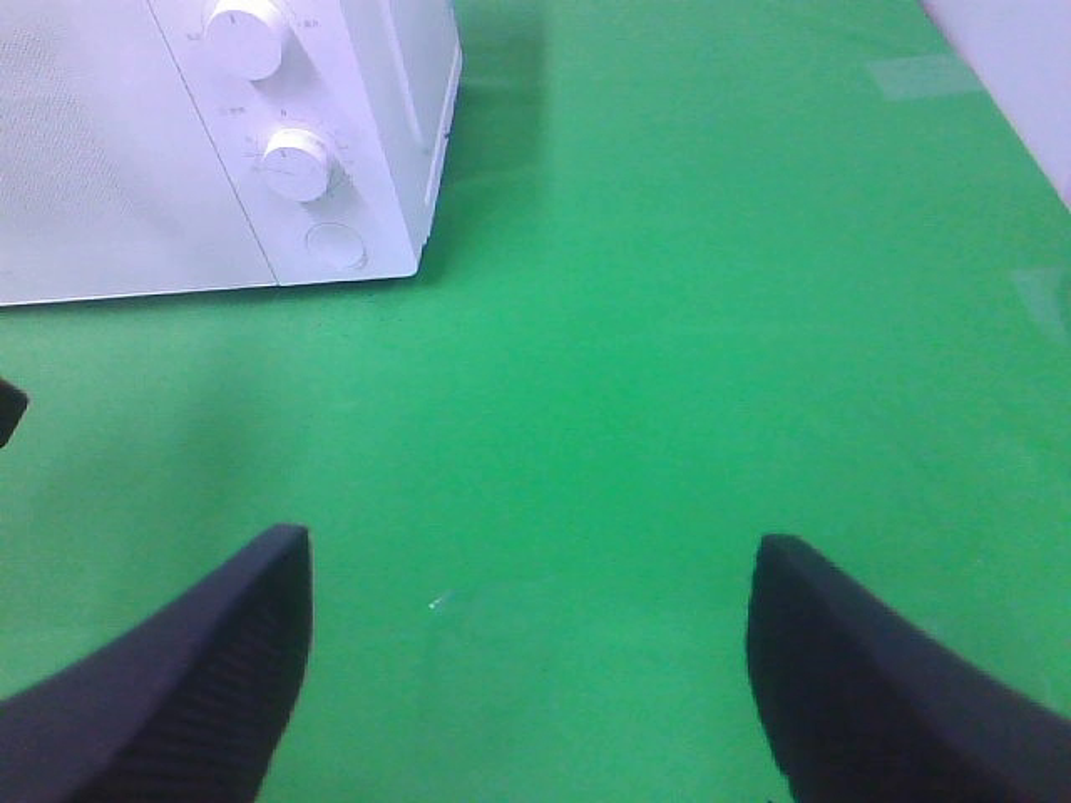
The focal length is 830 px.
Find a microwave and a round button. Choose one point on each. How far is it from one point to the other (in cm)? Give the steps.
Microwave: at (198, 143), depth ≈ 46.0 cm
Round button: at (295, 163), depth ≈ 45.0 cm
Offset across the image ≈ 5.7 cm
Depth offset = 46.0 − 45.0 = 1.0 cm
Distance = √(offset across the image² + depth offset²) = √(5.7² + 1.0²) = 5.8 cm
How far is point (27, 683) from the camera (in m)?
0.39
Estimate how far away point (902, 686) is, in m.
0.08
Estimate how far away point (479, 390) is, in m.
0.48
